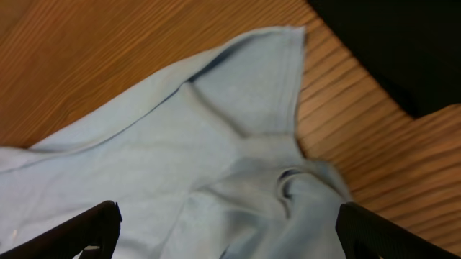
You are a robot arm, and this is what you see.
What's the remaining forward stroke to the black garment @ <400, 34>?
roughly 10.1 centimeters

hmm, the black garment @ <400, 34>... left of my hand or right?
right

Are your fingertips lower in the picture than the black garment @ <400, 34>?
yes

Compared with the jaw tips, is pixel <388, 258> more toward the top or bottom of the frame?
bottom

